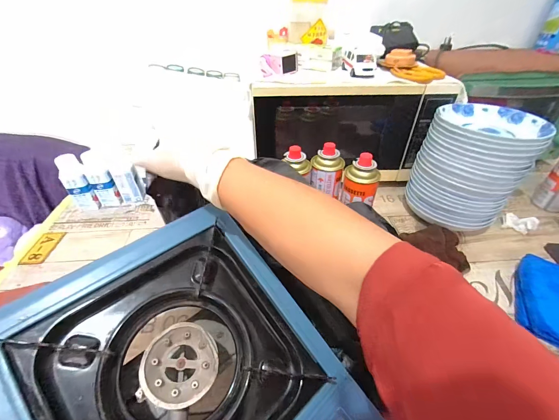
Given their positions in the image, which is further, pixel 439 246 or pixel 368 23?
pixel 368 23

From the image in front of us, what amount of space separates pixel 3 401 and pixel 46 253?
1.508 ft

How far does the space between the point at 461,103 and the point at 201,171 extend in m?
0.604

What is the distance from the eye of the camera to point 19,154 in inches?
32.01

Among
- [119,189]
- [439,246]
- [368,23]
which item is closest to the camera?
[439,246]

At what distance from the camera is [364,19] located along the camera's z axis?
0.783 m

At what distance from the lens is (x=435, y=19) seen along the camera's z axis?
913mm

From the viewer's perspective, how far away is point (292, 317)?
0.309m

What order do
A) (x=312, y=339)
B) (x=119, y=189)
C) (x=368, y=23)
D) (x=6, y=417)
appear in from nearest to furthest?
(x=6, y=417) → (x=312, y=339) → (x=119, y=189) → (x=368, y=23)

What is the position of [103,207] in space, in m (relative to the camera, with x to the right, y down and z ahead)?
(-0.445, -0.006, 0.692)

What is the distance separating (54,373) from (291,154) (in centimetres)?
43.4

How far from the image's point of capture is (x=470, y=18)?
2.862 feet

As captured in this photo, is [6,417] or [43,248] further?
[43,248]

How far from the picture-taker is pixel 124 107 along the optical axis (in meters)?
0.712

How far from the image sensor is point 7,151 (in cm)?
79.7

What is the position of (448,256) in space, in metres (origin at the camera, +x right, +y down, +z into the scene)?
(0.320, 0.087, 0.517)

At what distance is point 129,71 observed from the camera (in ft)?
2.350

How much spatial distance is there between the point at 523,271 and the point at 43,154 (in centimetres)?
126.5

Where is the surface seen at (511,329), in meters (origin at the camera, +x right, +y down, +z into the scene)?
(0.143, 0.073, 0.168)

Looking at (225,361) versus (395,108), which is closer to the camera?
(225,361)

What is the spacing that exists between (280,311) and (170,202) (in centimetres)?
29.2

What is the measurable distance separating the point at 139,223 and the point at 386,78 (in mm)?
656

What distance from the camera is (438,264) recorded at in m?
0.184
